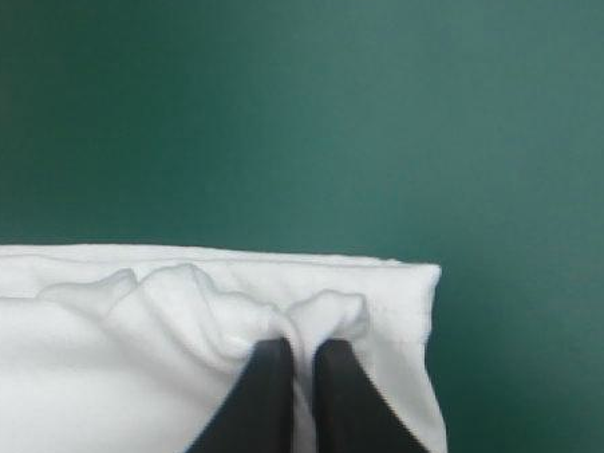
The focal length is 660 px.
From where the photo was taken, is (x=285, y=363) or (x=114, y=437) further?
(x=114, y=437)

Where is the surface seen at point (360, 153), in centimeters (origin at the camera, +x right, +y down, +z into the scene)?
(1.6, -2.0, 18.3)

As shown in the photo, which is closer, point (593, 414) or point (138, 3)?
point (593, 414)

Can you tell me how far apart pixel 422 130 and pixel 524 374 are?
68 mm

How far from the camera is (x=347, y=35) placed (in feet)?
0.614

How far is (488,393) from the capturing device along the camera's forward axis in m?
0.170

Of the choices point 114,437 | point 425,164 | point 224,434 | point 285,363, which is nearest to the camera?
point 224,434

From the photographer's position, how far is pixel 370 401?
0.095 meters

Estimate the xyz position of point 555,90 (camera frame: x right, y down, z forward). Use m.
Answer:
(0.067, -0.036, 0.176)

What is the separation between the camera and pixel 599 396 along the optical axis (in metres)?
0.165

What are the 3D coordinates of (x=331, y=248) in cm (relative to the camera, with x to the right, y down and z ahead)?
(0.8, 0.6, 18.1)

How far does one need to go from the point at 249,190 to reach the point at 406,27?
0.207ft

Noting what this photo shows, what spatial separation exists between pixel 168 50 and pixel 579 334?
13.8 cm

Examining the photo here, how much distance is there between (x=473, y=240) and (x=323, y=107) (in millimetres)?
55

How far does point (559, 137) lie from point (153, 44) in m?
0.118

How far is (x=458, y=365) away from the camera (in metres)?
0.172

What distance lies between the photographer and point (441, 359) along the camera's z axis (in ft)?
0.567

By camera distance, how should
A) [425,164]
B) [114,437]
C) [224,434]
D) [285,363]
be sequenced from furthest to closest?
[425,164] → [114,437] → [285,363] → [224,434]

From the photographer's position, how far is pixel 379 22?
0.611ft

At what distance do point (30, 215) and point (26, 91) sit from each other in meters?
0.038

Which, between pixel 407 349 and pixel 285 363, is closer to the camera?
pixel 285 363

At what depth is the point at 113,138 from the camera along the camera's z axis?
19.6 cm

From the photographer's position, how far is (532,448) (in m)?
0.167
